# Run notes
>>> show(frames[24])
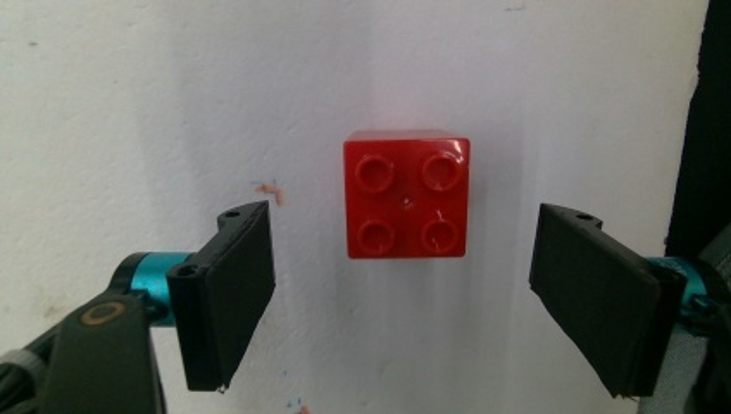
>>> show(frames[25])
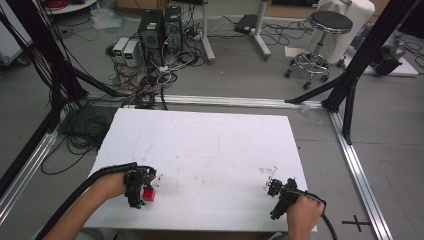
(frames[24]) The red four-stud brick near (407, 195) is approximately 31 millimeters in width.
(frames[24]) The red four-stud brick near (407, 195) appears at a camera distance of 95 millimeters.
